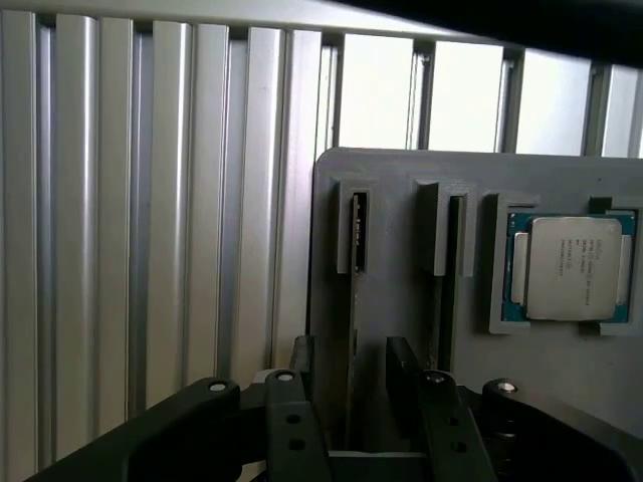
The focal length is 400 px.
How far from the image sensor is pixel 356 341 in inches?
6.66

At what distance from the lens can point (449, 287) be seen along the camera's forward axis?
15.1 cm

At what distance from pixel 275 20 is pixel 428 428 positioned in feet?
0.54

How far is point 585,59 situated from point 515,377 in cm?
14.4

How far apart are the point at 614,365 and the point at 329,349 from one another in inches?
5.10

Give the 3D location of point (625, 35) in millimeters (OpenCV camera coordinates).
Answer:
(134, -93, 173)

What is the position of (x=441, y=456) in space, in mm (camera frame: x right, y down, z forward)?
(22, 38, 70)

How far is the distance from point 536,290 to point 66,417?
0.21 meters

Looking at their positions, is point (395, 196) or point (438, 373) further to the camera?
point (395, 196)

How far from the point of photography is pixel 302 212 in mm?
174

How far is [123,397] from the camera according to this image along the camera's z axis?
0.581 feet

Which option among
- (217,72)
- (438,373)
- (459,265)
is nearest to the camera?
(438,373)

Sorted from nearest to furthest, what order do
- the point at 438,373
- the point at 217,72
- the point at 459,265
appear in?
the point at 438,373
the point at 459,265
the point at 217,72

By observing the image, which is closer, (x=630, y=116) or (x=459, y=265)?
(x=459, y=265)

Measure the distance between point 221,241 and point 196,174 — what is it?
3.1 centimetres

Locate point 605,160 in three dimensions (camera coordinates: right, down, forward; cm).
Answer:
(12.5, -3.7, 17.1)

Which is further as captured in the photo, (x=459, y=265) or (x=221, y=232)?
(x=221, y=232)

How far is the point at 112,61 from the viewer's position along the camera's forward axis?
0.17 m

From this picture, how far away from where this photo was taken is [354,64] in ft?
0.56

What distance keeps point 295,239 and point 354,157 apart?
4.4 centimetres

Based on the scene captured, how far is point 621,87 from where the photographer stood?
175 millimetres

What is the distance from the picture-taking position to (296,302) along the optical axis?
17.7 centimetres

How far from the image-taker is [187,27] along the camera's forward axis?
16.6 centimetres
